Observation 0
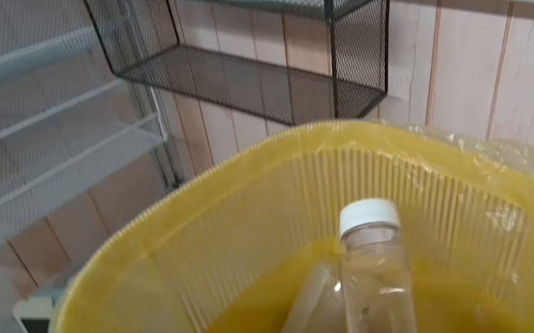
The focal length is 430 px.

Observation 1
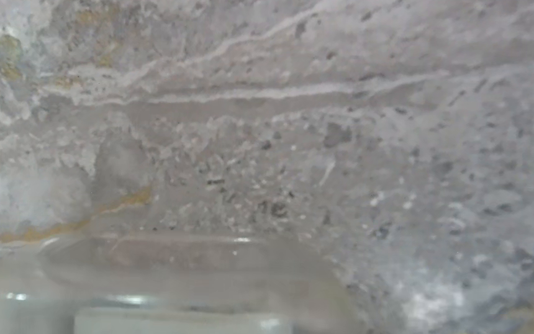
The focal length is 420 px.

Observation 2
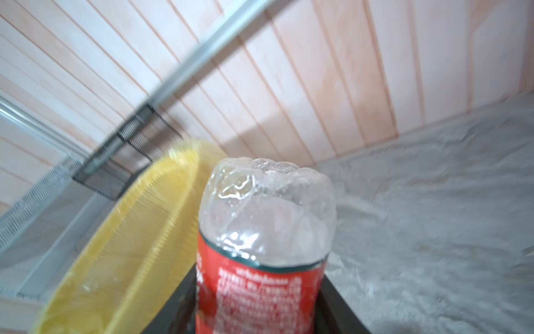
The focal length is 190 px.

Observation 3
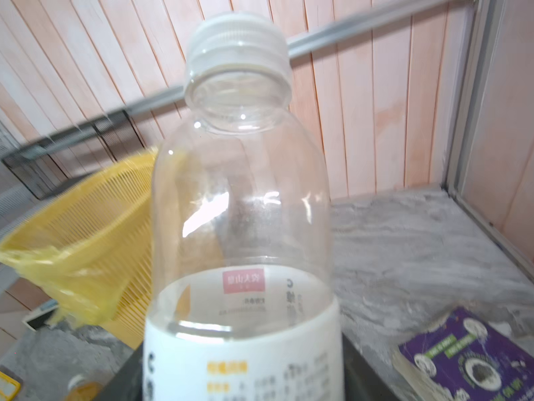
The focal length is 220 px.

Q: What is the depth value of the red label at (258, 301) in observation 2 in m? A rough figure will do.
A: Approximately 0.06 metres.
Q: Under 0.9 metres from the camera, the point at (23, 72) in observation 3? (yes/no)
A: Yes
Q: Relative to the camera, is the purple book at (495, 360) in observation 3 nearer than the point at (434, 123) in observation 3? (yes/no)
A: Yes
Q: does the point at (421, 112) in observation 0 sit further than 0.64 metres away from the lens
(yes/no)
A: No
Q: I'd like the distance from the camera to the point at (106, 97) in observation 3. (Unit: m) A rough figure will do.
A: Depth: 0.56 metres.
